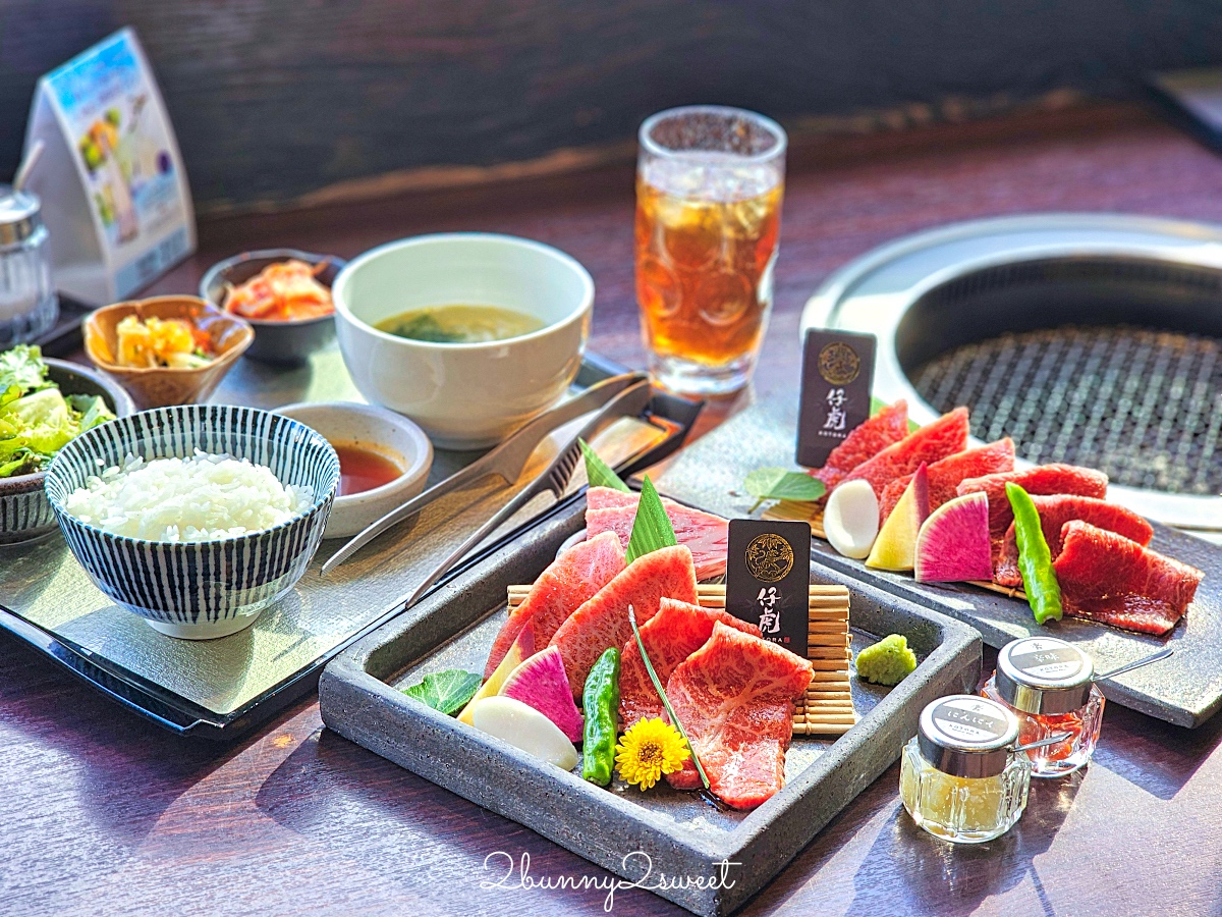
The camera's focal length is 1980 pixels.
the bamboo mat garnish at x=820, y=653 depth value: 77 centimeters
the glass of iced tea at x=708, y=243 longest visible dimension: 14 centimeters
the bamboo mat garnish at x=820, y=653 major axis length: 14 centimeters
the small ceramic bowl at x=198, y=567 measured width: 10 centimeters
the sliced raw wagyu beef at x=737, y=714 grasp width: 5 centimeters
